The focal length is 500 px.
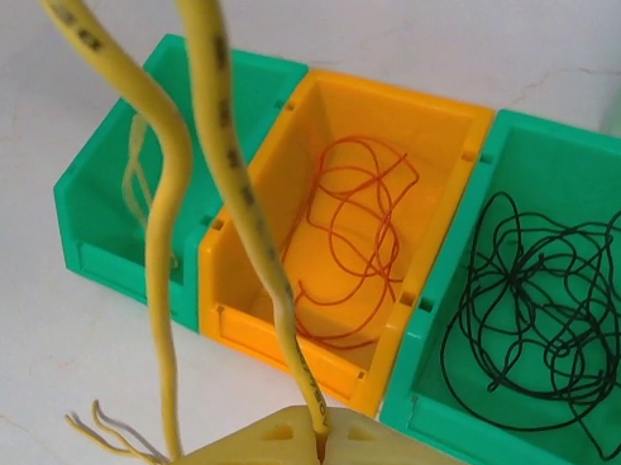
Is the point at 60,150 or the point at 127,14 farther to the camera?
the point at 127,14

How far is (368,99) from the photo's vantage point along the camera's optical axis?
1.014 feet

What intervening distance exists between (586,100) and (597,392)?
209 mm

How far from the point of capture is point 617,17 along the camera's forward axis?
1.265 ft

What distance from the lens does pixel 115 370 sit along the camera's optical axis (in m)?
0.34

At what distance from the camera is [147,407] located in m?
0.33

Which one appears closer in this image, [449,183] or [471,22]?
[449,183]

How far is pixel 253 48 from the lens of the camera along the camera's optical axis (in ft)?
1.49

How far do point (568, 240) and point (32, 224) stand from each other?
0.41 m

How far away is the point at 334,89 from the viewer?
0.32 m

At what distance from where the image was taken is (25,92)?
0.50m

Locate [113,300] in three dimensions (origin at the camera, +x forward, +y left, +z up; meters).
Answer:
(0.370, 0.147, -0.051)

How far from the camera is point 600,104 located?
35.5 centimetres

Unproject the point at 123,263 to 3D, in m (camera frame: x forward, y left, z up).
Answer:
(0.327, 0.123, -0.021)

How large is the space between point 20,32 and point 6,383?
38.4 cm

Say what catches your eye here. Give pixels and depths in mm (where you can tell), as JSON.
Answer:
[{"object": "yellow strand", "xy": [244, 195]}, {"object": "orange bin", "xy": [393, 92], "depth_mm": 299}]

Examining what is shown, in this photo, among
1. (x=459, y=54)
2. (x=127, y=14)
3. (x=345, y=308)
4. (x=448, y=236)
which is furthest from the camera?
(x=127, y=14)

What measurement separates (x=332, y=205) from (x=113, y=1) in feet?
1.17
